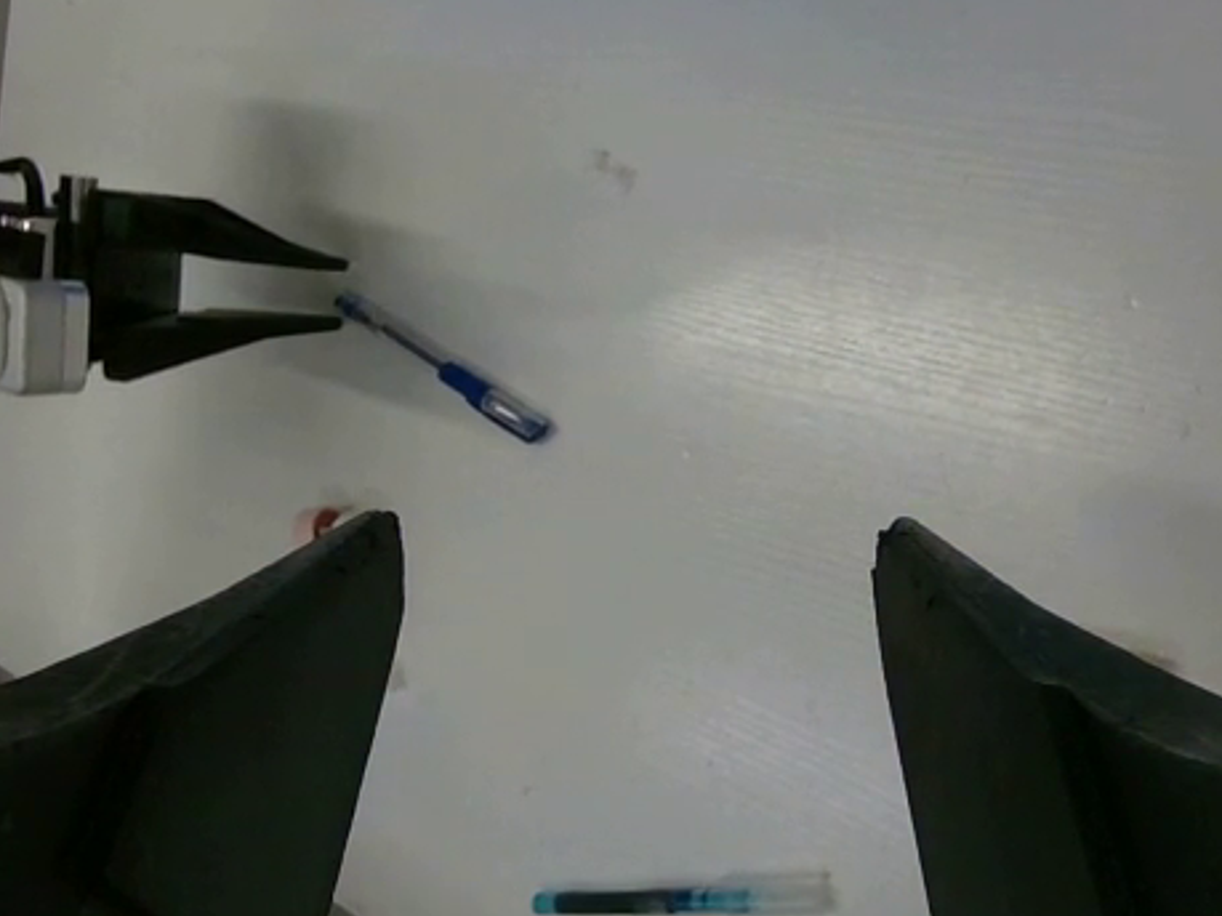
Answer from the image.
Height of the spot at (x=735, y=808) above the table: 0.0 cm
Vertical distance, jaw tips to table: 23.3 cm
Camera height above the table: 35.6 cm
